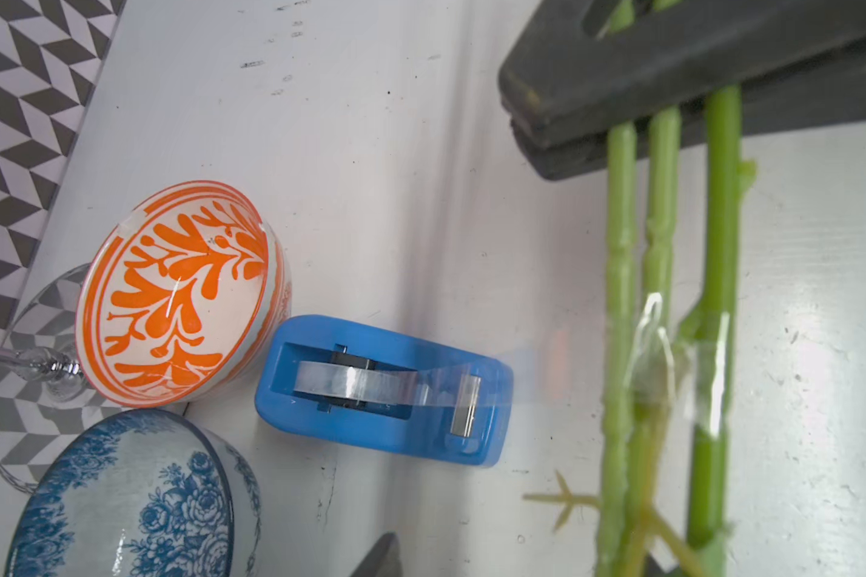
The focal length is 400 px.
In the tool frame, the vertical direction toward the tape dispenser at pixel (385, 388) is down.
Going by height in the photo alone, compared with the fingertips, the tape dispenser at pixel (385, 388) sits higher.
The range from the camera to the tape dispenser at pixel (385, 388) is 19.0 cm.
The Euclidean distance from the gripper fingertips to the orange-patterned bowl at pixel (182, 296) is 24.8 cm.
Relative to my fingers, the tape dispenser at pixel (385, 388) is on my left.
